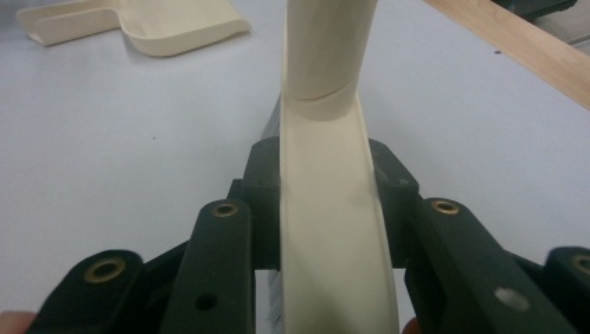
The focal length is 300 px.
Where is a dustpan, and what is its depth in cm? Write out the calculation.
Location: (173, 17)
Edges: (24, 28), (249, 28)
Apparent span = 249 − 24 = 225 px
Physical span ≈ 20.2 cm
Distance = focal length × physical span / apparent span = 300 × 20.2 / 225 = 26.9 cm
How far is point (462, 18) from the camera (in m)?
0.32
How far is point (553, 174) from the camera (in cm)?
18.5
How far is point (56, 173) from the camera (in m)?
0.19
